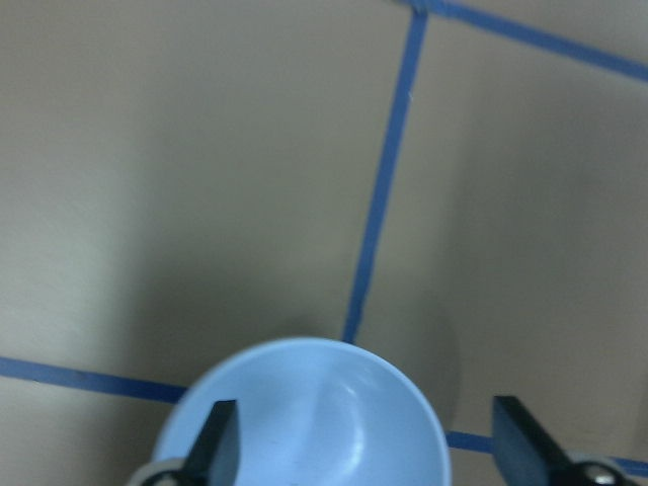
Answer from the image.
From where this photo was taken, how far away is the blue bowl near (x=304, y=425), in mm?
265
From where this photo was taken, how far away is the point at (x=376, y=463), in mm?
262
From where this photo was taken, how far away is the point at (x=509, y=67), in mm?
278
